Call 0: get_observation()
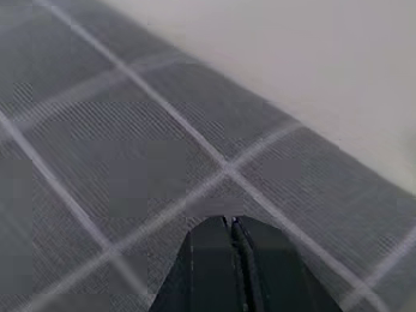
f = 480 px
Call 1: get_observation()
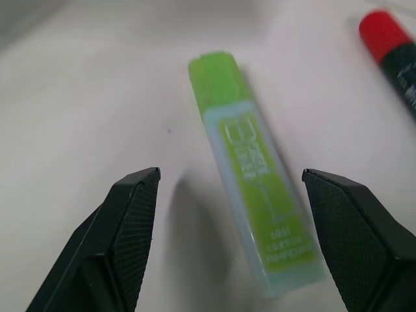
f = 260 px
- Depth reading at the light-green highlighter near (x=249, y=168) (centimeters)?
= 10
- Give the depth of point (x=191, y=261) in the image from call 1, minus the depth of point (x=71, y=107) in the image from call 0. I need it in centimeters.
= -2
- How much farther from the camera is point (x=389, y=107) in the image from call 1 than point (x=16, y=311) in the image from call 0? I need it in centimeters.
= 4
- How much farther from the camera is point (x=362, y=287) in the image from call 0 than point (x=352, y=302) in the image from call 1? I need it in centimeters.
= 3
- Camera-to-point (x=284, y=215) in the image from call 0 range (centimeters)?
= 11
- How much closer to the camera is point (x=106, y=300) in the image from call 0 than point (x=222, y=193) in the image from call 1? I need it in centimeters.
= 2
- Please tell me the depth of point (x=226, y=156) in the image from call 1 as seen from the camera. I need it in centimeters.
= 11
